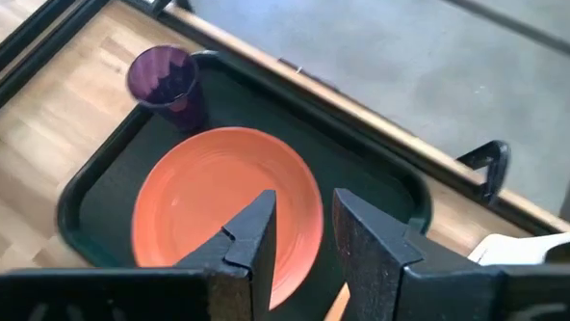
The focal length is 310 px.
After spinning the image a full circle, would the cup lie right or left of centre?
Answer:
left
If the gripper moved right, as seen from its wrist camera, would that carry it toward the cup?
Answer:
no
